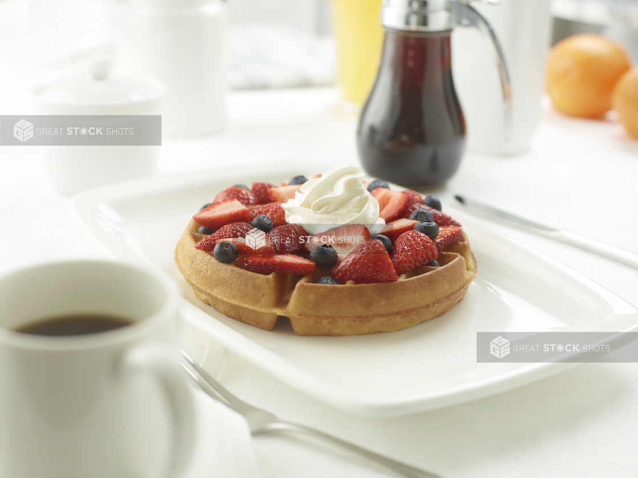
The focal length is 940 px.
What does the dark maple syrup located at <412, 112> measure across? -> 74 millimeters
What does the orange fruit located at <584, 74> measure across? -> 70 millimeters
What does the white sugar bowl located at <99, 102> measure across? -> 95 millimeters
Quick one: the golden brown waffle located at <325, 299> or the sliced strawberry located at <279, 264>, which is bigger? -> the golden brown waffle
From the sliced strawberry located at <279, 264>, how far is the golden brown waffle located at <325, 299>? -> 35 millimeters
